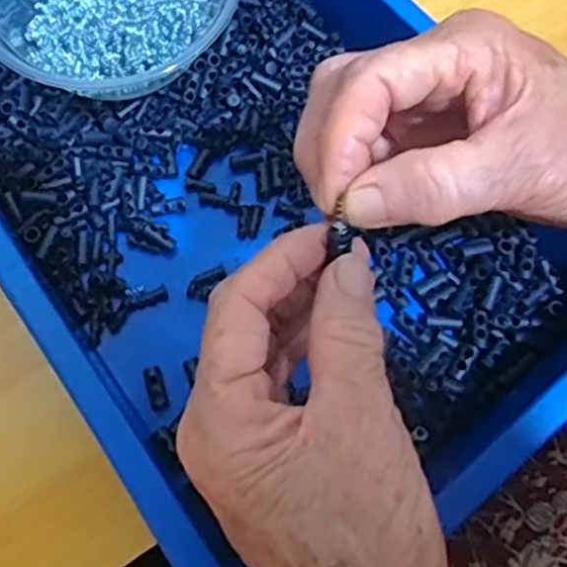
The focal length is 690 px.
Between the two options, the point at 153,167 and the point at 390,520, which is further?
the point at 153,167

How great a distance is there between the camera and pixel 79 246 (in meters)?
0.351

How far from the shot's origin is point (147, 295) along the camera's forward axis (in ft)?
1.151

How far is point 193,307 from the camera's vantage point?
0.356 m

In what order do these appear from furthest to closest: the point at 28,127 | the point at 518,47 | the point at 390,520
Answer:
the point at 28,127 → the point at 518,47 → the point at 390,520

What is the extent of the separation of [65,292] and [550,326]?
23.9 cm

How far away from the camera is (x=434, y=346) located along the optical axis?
35.3 centimetres

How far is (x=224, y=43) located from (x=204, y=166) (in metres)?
0.075

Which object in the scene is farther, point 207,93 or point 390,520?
point 207,93

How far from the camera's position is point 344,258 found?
237 millimetres

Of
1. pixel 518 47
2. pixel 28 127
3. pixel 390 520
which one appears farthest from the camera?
pixel 28 127

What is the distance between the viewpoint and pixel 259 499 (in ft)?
0.676

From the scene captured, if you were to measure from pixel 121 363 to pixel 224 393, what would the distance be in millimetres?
146

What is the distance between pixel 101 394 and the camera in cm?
28.0

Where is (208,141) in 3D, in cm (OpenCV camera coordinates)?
(-4.2, -7.9, 37.5)

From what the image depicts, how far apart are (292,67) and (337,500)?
9.94 inches

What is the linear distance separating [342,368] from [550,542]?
180mm

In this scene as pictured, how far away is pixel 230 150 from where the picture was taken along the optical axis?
377mm

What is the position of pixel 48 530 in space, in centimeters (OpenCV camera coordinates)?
(-10.6, 10.8, 33.0)

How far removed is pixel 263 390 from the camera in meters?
0.220

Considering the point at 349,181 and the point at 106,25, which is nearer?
the point at 349,181

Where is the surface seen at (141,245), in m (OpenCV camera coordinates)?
(-0.074, -0.020, 0.359)

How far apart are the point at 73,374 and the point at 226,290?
0.091 metres
